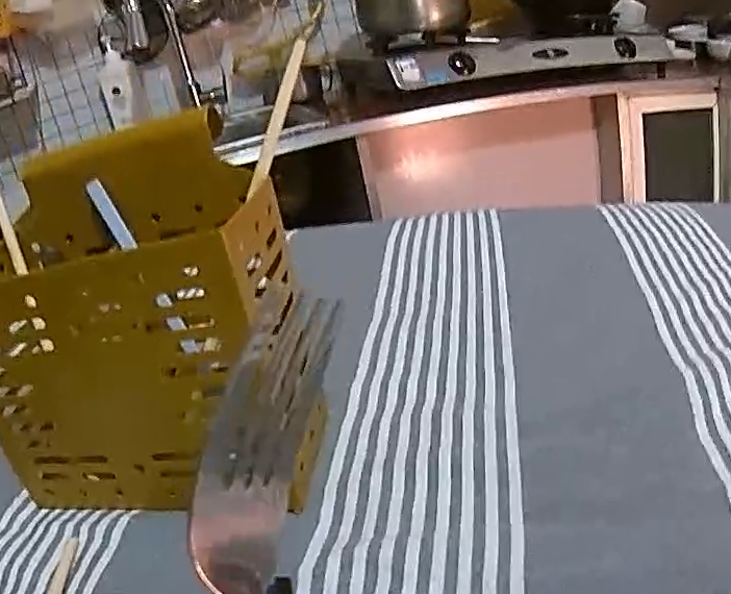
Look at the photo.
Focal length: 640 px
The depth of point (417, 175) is 120.0 cm.
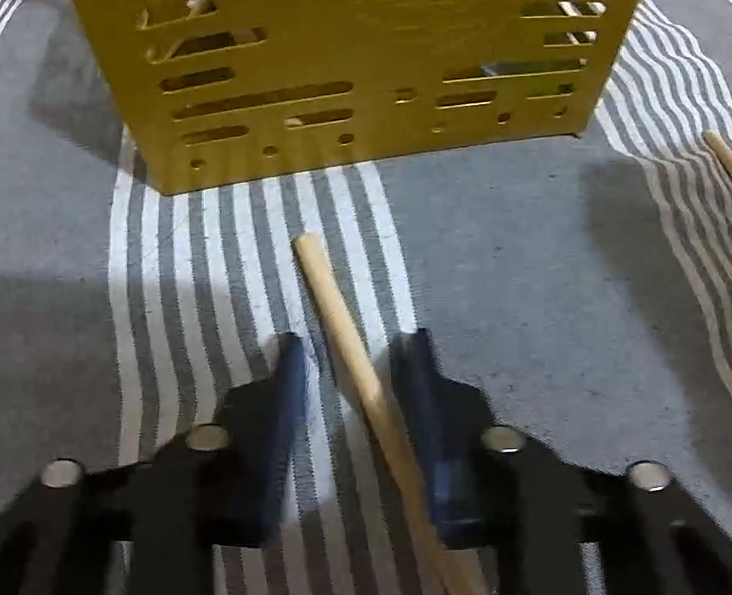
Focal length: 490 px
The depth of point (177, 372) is 12.0 cm.
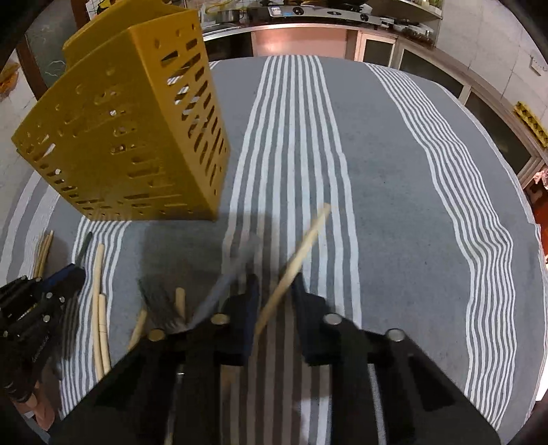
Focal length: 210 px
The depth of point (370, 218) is 12.9 cm.
